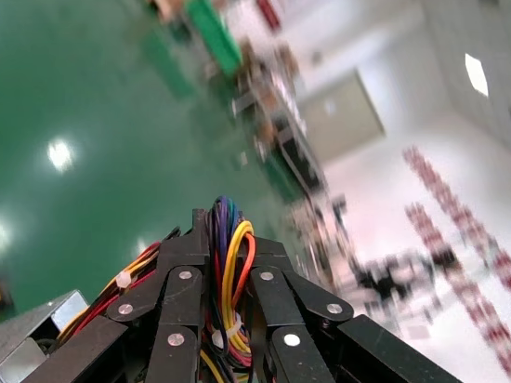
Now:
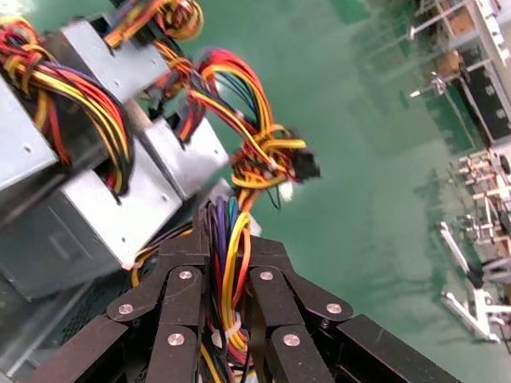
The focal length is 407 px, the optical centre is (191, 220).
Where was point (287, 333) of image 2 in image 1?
on the gripper
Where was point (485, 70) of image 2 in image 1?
[294, 136]
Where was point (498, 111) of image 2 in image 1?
[309, 168]
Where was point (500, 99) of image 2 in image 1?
[307, 158]
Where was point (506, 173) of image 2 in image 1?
[321, 218]
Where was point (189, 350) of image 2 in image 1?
on the gripper
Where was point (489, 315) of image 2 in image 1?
hidden
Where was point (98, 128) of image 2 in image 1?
out of view
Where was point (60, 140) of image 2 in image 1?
out of view
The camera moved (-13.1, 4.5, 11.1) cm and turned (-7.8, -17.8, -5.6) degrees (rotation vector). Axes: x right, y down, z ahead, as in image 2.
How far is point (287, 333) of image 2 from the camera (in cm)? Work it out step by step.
Match in image 1: it moves with the camera, so can't triangulate
Depth ≈ 9.0 cm
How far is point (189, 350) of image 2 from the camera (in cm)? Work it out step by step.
Match in image 1: it moves with the camera, so can't triangulate
Depth ≈ 8.4 cm
